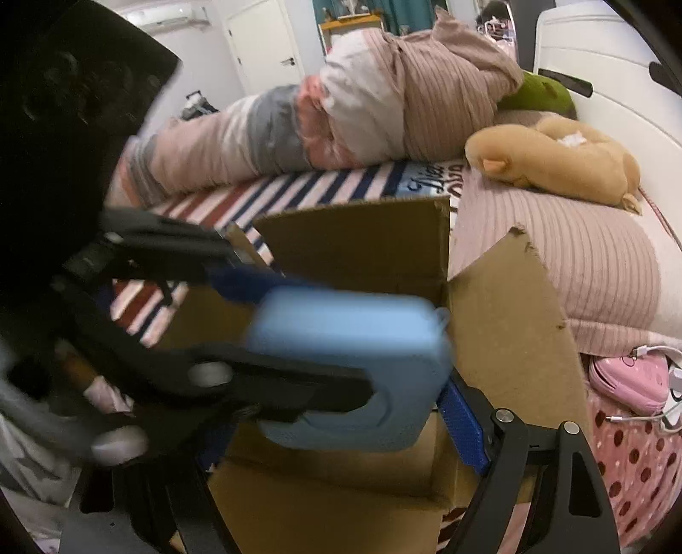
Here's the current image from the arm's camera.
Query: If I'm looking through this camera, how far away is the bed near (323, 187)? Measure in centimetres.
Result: 57.0
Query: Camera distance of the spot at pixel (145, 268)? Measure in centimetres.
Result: 8.8
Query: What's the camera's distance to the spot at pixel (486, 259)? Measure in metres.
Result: 0.150
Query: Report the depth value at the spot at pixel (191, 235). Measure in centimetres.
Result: 10.7
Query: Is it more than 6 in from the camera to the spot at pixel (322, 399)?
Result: Nope.
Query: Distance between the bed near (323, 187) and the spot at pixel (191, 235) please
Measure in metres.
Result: 0.510
